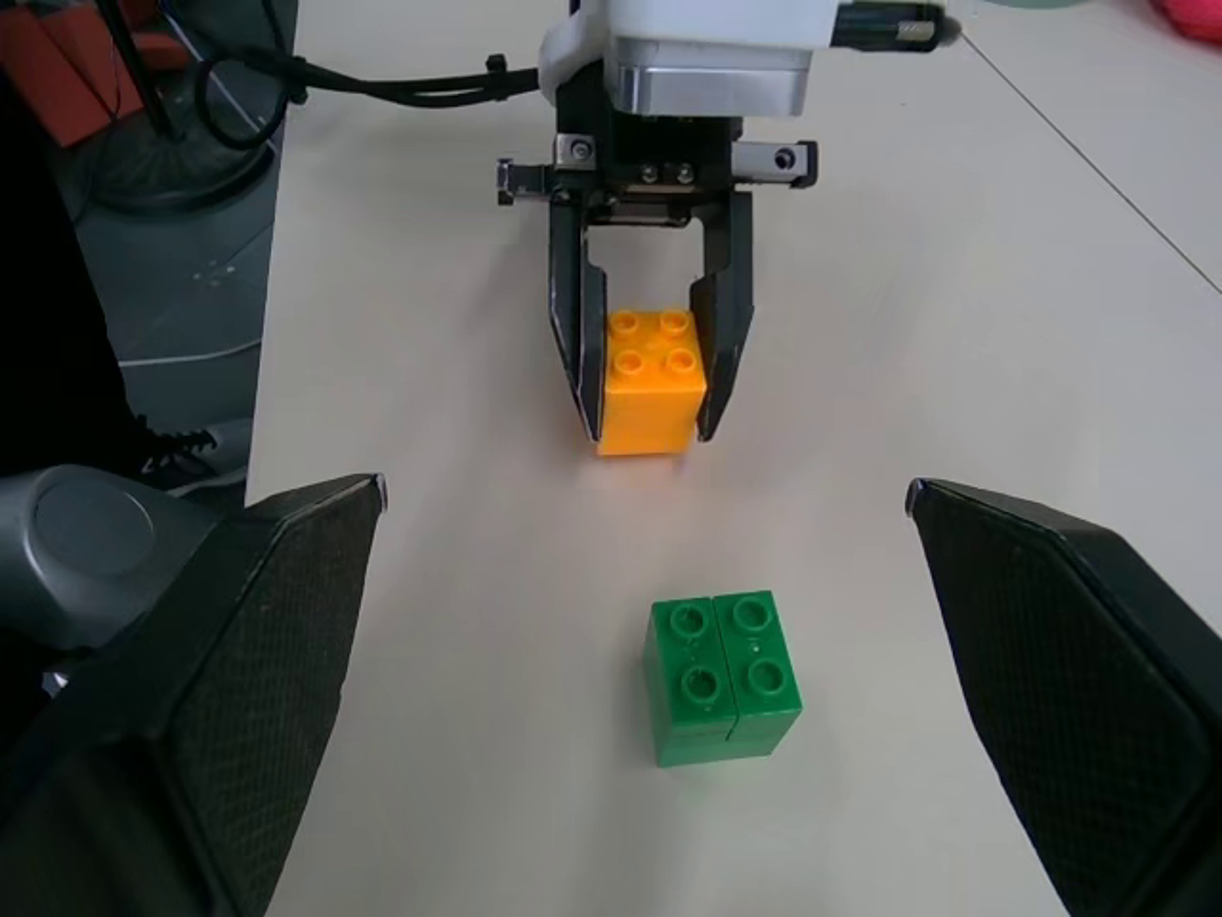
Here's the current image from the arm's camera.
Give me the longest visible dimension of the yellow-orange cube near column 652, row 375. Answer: around 4.5 cm
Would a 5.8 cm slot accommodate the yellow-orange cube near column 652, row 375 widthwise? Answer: yes
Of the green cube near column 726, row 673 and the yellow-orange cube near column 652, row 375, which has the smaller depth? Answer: the green cube
